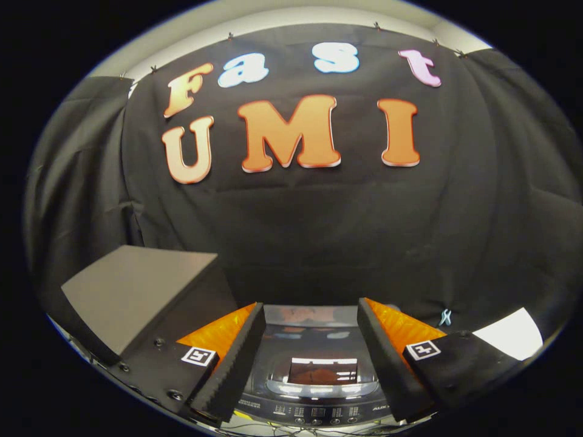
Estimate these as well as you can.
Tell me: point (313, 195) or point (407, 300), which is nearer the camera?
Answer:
point (313, 195)
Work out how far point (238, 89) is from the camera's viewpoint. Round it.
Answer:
about 60 centimetres
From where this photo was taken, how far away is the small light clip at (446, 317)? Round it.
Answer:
about 85 centimetres
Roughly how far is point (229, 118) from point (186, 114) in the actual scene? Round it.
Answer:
about 25 centimetres
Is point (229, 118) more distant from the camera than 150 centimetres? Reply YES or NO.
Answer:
NO
